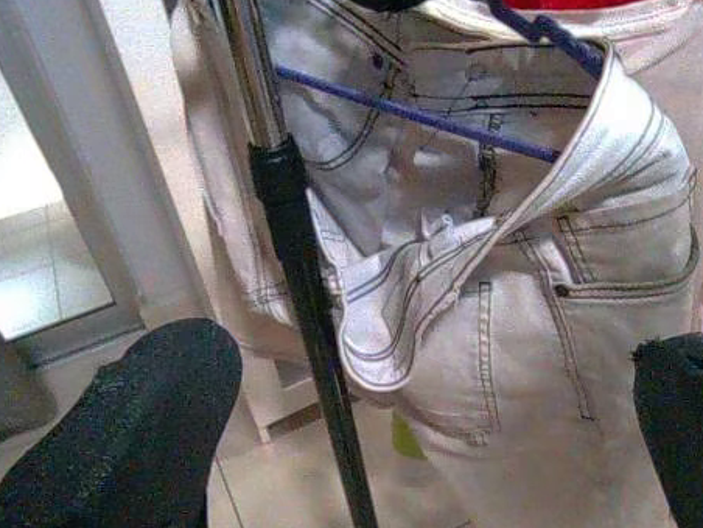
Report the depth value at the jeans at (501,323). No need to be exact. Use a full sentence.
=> The distance from the camera to the jeans at (501,323) is 366 millimetres.
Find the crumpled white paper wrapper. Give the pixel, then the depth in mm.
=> I can't see the crumpled white paper wrapper here.
